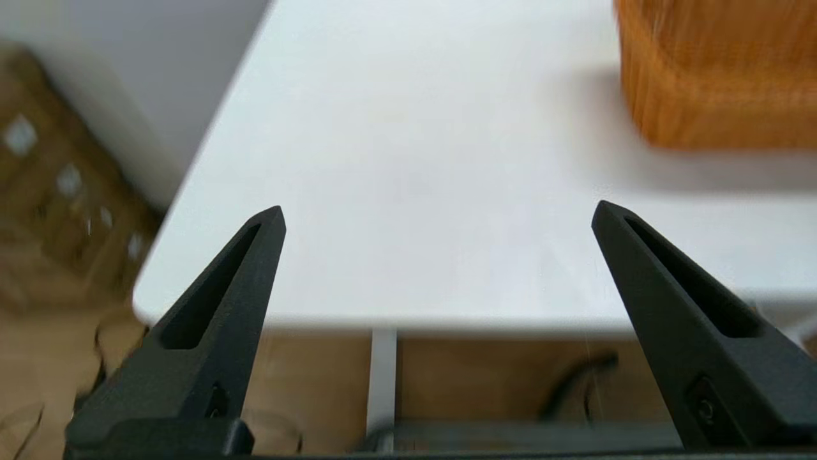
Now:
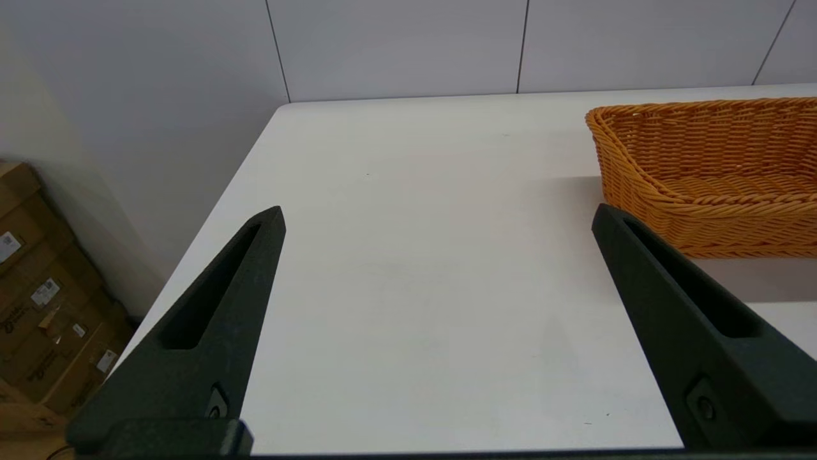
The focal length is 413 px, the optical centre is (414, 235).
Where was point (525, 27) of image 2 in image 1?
out of view
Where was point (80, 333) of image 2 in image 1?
[108, 217]
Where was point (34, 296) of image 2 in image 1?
[59, 183]
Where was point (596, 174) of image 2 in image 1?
[615, 63]
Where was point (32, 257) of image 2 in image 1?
[48, 144]
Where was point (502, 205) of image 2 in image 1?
[516, 94]
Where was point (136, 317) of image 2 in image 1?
[156, 204]
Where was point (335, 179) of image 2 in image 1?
[346, 65]
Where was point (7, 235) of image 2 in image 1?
[20, 121]
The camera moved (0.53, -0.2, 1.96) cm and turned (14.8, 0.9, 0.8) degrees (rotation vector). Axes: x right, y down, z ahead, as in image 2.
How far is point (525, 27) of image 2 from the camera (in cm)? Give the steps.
Same point in image 1: out of view, so can't triangulate
Estimated depth ≈ 63.8 cm
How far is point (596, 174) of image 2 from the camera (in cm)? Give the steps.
Same point in image 1: (615, 63)
Lens distortion: small
Corrected for the turn = (615, 63) rotated by (-14.8, -0.9, -0.8) degrees = (592, 177)
Parallax in x = 592 - 596 = -4 px, too small to triangulate
Estimated depth ≈ 51.5 cm
